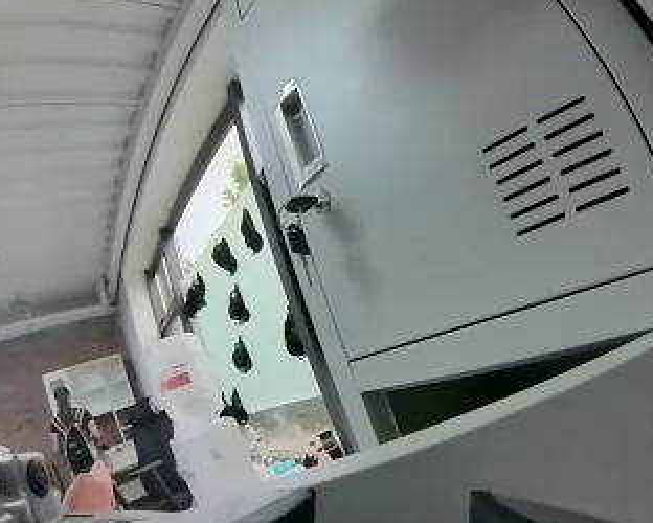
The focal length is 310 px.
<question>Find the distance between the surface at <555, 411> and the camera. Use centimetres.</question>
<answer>Somewhere near 9.0 centimetres.</answer>
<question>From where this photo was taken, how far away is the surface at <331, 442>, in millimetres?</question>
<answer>Estimated at 1295 millimetres.</answer>
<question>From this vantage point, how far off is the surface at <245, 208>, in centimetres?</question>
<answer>Maybe 191.5 centimetres.</answer>
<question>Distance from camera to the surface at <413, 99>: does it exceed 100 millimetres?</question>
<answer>yes</answer>
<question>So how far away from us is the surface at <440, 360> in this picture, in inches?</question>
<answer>Maybe 8.1 inches.</answer>
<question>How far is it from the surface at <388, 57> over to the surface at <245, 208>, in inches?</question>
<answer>Straight line: 69.6 inches.</answer>
